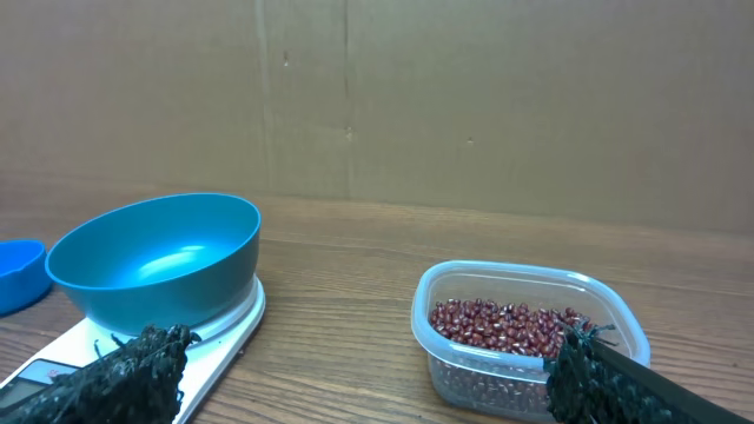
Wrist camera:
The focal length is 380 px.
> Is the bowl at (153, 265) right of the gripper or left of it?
left
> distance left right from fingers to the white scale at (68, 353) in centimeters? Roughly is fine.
left: 25
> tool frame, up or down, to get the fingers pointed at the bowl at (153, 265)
down
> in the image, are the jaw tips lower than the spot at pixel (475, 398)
no
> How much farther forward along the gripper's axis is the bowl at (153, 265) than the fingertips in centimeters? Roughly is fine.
26
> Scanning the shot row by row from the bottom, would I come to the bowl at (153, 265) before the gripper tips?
no
